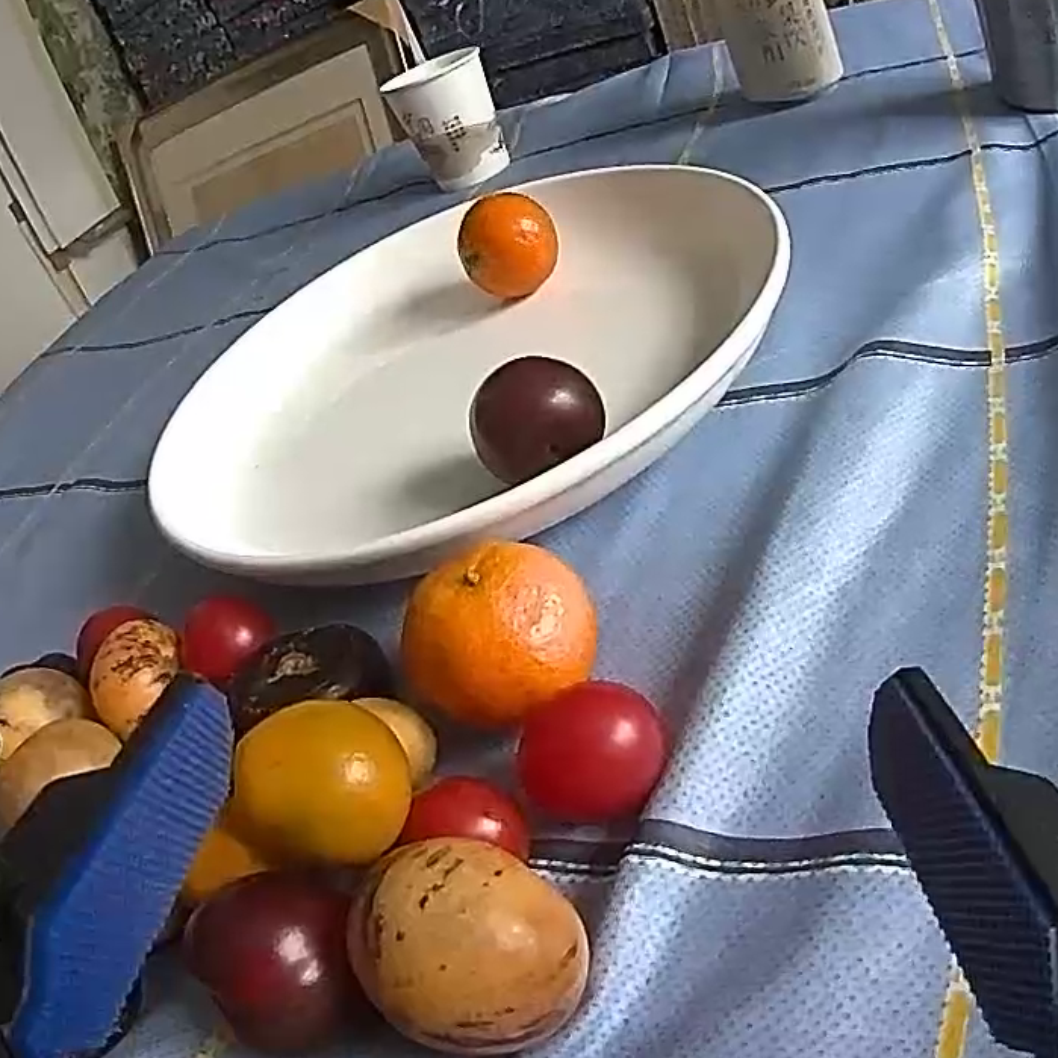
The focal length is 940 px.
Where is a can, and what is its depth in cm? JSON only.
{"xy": [777, 23], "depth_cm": 48.6}
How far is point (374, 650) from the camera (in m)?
0.242
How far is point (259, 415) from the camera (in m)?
0.392
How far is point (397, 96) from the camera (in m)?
0.581
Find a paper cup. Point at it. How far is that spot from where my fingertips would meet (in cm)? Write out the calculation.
Where the fingertips would meet: pixel (562, 691), depth ≈ 12.9 cm
Paper cup: pixel (451, 117), depth ≈ 58.6 cm
Ahead = object depth - fingertip depth = 58.6 - 12.9 = 45.7 cm
Right of the fingertips ≈ -6.8 cm
Down from the fingertips ≈ -24.4 cm
Straight-line distance = √(ahead² + right² + down²) = √(45.7² + (-6.8)² + (-24.4)²) = 52.3 cm
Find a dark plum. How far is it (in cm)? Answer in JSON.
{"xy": [538, 416], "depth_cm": 26.7}
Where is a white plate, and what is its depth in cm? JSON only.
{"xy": [308, 447], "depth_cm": 37.0}
